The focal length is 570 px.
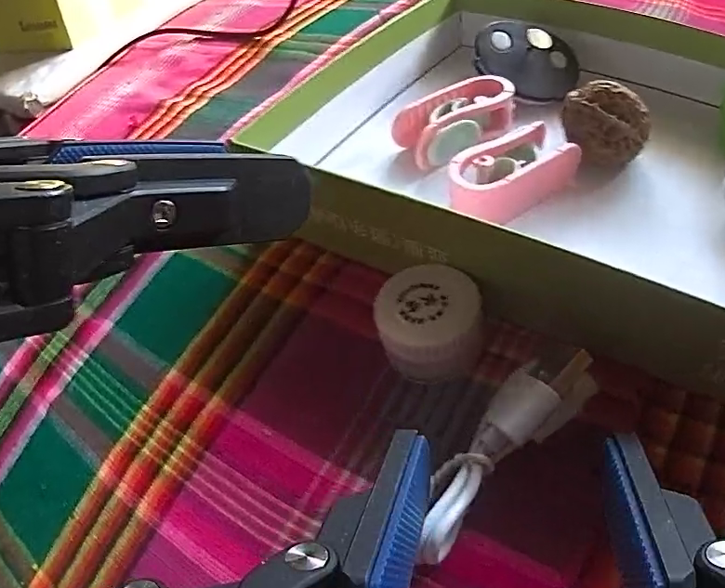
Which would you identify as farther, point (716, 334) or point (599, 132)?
point (599, 132)

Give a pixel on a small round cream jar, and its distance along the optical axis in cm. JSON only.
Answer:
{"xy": [428, 322], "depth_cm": 13.8}

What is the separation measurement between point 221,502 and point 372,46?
171 millimetres

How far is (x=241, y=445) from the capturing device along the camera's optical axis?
0.489 ft

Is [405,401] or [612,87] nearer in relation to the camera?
[405,401]

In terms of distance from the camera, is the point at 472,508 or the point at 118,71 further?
the point at 118,71

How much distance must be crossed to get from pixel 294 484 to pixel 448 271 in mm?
67

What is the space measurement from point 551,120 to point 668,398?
0.416ft

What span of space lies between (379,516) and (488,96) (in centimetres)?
17.1

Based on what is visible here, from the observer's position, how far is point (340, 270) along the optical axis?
7.11 inches

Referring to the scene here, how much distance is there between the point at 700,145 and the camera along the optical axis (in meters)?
0.185

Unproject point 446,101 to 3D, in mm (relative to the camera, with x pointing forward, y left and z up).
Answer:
(206, -29, 72)

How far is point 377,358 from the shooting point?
0.157 meters

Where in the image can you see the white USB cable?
[506,438]

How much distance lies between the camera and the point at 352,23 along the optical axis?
31.0 cm

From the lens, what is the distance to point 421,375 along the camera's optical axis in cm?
14.5

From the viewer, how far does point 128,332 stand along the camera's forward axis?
0.186 m

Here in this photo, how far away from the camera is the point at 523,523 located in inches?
4.69

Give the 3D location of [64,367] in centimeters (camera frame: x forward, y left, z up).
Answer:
(18.3, 10.8, -2.4)

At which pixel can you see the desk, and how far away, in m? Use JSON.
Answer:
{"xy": [143, 424], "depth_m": 0.160}
